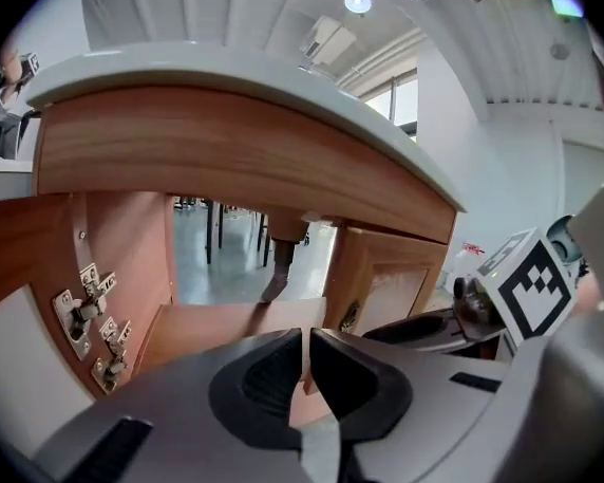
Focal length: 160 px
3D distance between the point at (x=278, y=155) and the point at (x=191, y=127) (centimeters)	6
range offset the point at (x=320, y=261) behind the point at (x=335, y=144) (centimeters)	129
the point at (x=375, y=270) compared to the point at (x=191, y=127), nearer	point at (x=191, y=127)
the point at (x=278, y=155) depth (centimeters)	10
